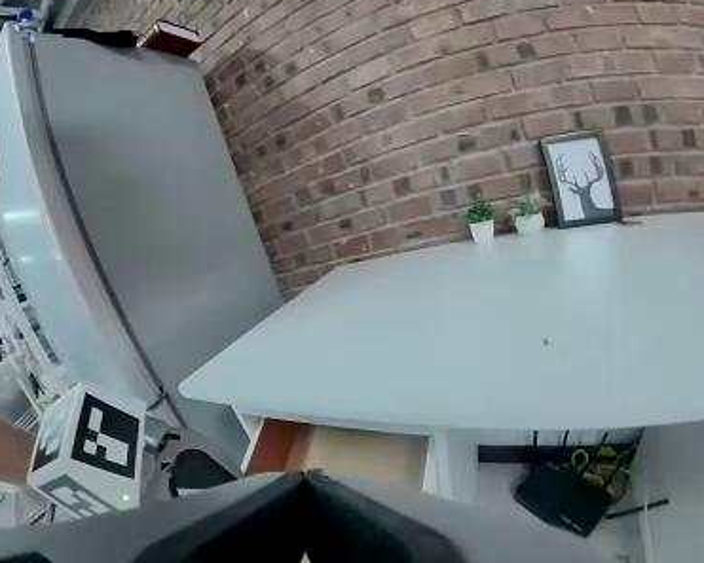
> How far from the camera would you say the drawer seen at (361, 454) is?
43.1 cm.
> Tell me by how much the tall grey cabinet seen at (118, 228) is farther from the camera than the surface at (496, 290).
6.5 cm.
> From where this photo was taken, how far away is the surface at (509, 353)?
Roughly 24.7 cm from the viewpoint.
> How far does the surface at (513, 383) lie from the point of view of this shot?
It's roughly 20.9 cm from the lens.
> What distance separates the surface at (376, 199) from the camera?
I'd estimate 78.8 cm.
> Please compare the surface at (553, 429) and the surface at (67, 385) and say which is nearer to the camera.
The surface at (553, 429) is in front.
